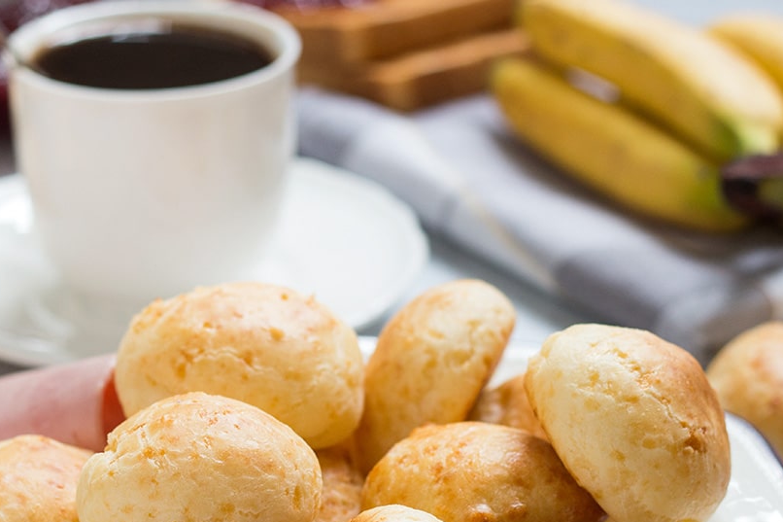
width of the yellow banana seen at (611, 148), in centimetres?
Approx. 3cm.

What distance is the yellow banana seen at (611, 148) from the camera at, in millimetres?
Approx. 596mm.

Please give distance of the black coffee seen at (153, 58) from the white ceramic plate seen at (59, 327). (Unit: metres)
Approx. 0.09m.

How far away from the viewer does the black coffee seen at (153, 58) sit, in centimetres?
Approx. 55cm.

